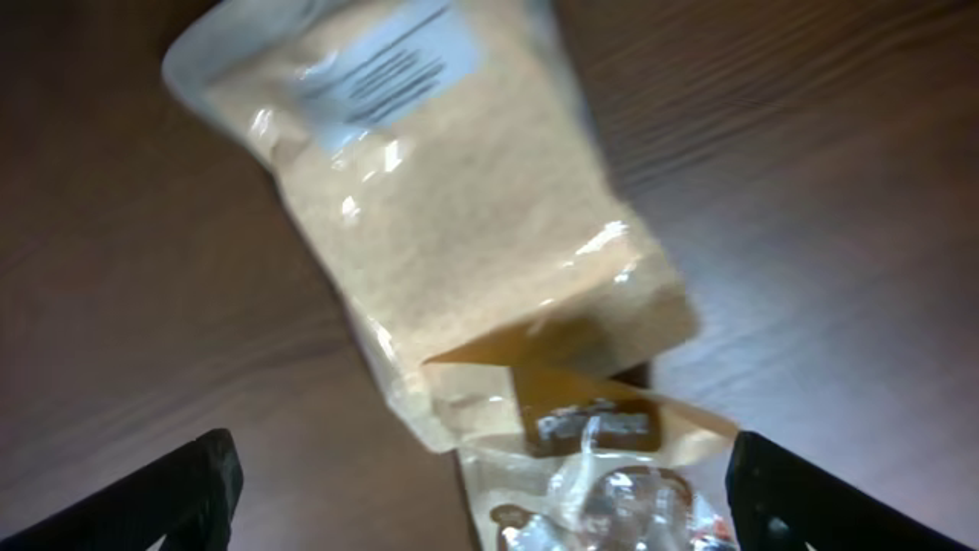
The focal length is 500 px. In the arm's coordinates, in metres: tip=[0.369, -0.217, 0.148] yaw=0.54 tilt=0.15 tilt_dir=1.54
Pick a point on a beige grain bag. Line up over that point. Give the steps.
Beige grain bag: at (458, 199)
Where the gripper would land: (462, 264)
Offset right in the picture ≈ -0.001 m
Offset up in the picture ≈ 0.029 m
Picture right, in the arm's axes = (cos(yaw), sin(yaw)) = (cos(0.54), sin(0.54)) = (0.858, 0.514)
Picture up, in the arm's axes = (-sin(yaw), cos(yaw)) = (-0.514, 0.858)
Move = offset right × picture right + offset up × picture up = -0.001 × (0.858, 0.514) + 0.029 × (-0.514, 0.858) = (-0.016, 0.024) m
New position = tip + move = (0.369, -0.217) + (-0.016, 0.024) = (0.353, -0.193) m
Length of the move = √((-0.016)² + 0.024²) = 0.029 m
Lined up already (within 0.02 m)? 0.029 ≥ 0.02, so no
